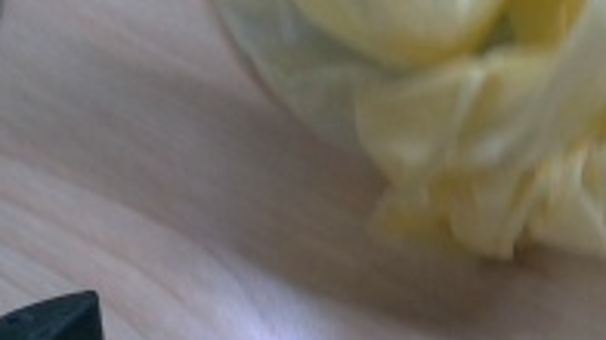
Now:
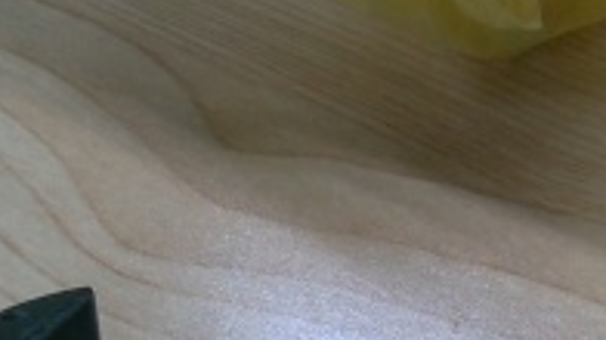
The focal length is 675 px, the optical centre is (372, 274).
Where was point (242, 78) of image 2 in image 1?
[285, 278]
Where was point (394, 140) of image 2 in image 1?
[401, 334]
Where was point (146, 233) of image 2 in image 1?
out of view
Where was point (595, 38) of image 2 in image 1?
[551, 248]
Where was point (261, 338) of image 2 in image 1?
out of view
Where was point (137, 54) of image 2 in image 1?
[203, 254]
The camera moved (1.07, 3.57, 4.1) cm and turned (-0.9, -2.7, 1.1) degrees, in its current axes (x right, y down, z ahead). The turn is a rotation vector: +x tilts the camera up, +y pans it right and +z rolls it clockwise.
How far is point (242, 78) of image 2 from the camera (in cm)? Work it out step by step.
Match in image 1: (285, 278)
Lens distortion: small
Corrected for the turn = (285, 278) rotated by (0.9, 2.7, -1.1) degrees = (317, 269)
Parallax in y = 269 - 78 = 191 px
Pixels from centre = 269 - 274 = -5 px
Depth = (focal length * move down - pixels from centre * move ahead) / parallax = (675 * 3.57 - (-5) * 4.1) / 191 = (2409.75 - (-20.5)) / 191 = 2430.25 / 191 = 12.7 cm
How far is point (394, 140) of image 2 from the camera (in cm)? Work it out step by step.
Match in image 1: (401, 334)
Lens distortion: small
Corrected for the turn = (401, 334) rotated by (0.9, 2.7, -1.1) degrees = (434, 323)
Parallax in y = 323 - 140 = 183 px
Pixels from centre = 323 - 274 = 49 px
Depth = (focal length * move down - pixels from centre * move ahead) / parallax = (675 * 3.57 - 49 * 4.1) / 183 = (2409.75 - 200.9) / 183 = 2208.85 / 183 = 12.1 cm
